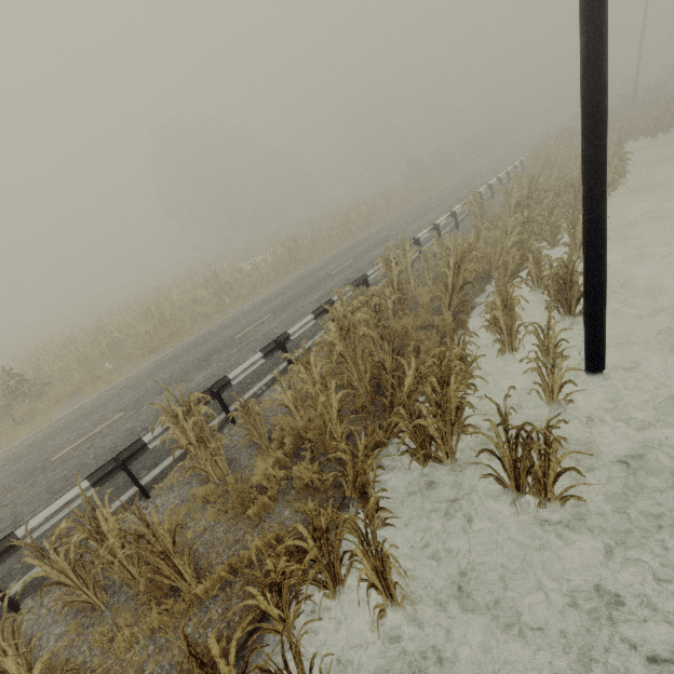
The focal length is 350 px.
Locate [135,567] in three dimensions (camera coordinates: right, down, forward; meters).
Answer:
(-2.63, 3.01, 4.47)

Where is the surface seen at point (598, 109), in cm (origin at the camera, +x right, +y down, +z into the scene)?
(309, -268, 412)

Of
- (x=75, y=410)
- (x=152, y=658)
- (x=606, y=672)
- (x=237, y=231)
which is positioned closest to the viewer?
(x=606, y=672)

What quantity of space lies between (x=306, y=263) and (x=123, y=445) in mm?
16574

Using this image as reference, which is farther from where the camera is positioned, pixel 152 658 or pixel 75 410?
pixel 75 410

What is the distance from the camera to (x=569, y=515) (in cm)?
418

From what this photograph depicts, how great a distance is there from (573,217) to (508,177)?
12868 mm

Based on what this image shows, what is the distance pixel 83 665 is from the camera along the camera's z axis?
3897 millimetres

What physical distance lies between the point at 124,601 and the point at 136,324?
42.3 ft

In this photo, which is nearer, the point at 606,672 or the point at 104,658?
the point at 606,672

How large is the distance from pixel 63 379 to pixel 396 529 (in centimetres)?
1630

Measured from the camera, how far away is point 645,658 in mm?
2967

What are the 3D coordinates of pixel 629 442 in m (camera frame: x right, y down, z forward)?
(4.07, 1.47, 4.82)

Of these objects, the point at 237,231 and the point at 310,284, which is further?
the point at 237,231

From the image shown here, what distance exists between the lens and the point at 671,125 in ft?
73.1

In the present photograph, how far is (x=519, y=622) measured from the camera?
3432 millimetres

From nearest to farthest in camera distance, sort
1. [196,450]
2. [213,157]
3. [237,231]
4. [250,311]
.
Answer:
[196,450] → [250,311] → [213,157] → [237,231]

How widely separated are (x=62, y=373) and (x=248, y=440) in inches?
511

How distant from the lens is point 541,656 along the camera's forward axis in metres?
3.17

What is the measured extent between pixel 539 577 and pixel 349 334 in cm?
416

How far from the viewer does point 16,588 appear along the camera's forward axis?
509 centimetres

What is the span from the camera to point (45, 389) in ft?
46.9
